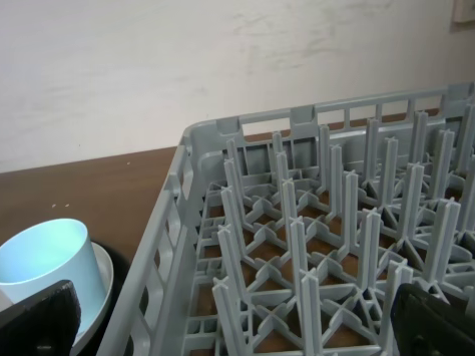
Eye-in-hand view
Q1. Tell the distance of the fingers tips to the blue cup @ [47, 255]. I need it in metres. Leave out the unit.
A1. 0.247

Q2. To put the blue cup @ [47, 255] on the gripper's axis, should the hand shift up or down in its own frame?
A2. down

